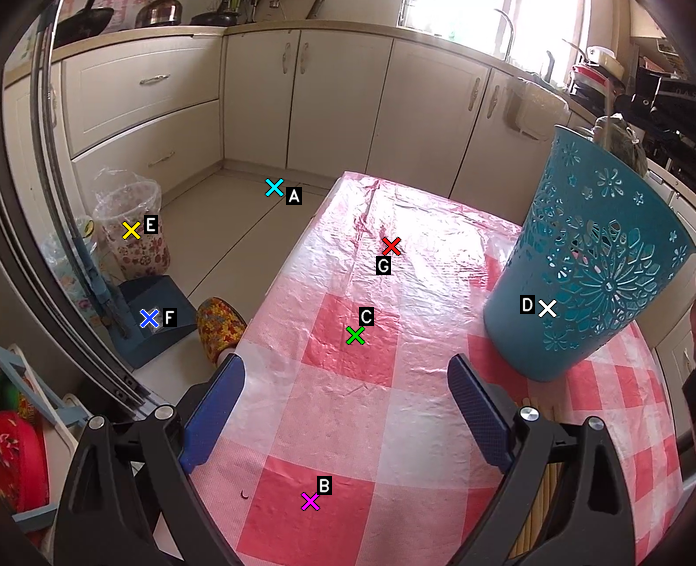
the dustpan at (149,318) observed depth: 57.8cm
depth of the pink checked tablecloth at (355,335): 16.8cm
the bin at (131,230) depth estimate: 52.4cm
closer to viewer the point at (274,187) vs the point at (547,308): The point at (547,308)
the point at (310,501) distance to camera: 9.5cm
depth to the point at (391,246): 24.0cm
